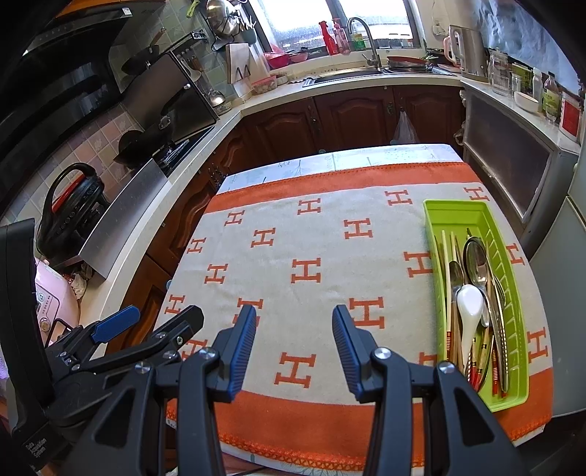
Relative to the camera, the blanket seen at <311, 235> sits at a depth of 38.1 cm.
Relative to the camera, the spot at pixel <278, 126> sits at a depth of 93.9 cm.
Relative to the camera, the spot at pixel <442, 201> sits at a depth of 28.2 cm.
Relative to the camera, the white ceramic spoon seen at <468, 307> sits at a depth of 19.9 cm.
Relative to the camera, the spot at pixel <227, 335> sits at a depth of 9.5 cm.
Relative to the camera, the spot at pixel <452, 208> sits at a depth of 28.2 cm.
